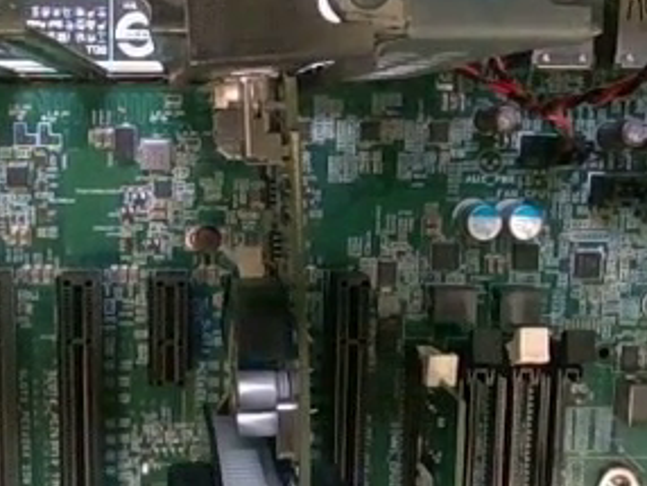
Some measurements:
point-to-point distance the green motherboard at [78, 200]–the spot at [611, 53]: 120 mm
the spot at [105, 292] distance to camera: 202 mm
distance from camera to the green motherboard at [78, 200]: 198 mm
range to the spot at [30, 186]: 196 mm
